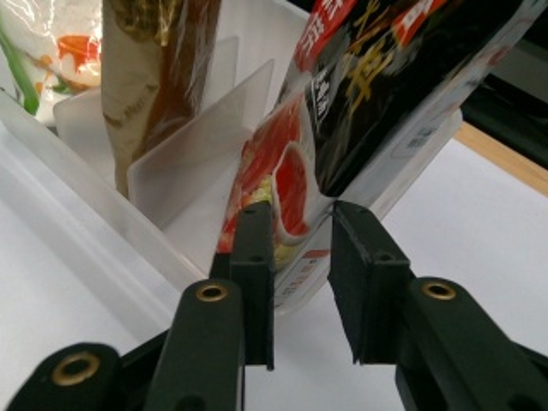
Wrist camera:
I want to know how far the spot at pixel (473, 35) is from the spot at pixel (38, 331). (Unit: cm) ~19.8 centimeters
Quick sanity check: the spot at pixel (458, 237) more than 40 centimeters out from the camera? no
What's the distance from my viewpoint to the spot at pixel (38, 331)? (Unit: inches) Looks like 6.5 inches.
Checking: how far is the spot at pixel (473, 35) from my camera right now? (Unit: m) That's 0.085 meters.
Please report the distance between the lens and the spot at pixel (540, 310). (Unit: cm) It's 23.4 centimeters away.
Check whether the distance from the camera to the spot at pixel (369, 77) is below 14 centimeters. yes
